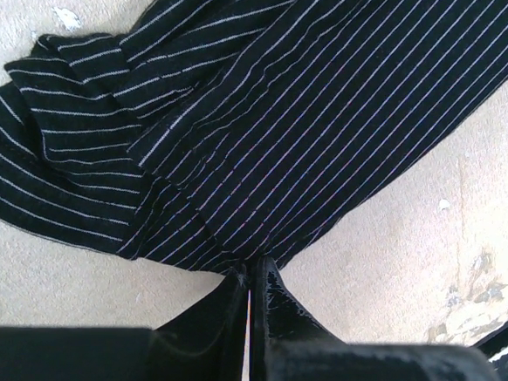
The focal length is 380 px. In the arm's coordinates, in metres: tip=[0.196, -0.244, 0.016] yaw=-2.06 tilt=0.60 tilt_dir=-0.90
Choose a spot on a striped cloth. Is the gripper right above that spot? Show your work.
Striped cloth: pixel (181, 143)
Going straight down, the gripper lands at: (253, 257)
Gap right in the image ≈ -0.027 m
Gap up in the image ≈ 0.050 m
Image right, in the arm's axes = (cos(yaw), sin(yaw)) = (cos(-2.06), sin(-2.06)) = (-0.470, -0.883)
Image up, in the arm's axes = (-sin(yaw), cos(yaw)) = (0.883, -0.470)
Move = gap right * image right + gap up * image up = -0.027 * (-0.470, -0.883) + 0.050 * (0.883, -0.470) = (0.057, 0.000) m
Goal = tip + move = (0.196, -0.244) + (0.057, 0.000) = (0.253, -0.244) m
Distance to move = sqrt(0.057^2 + 0.000^2) = 0.057 m
Lined up (within 0.02 m)? 0.057 >= 0.02, so no
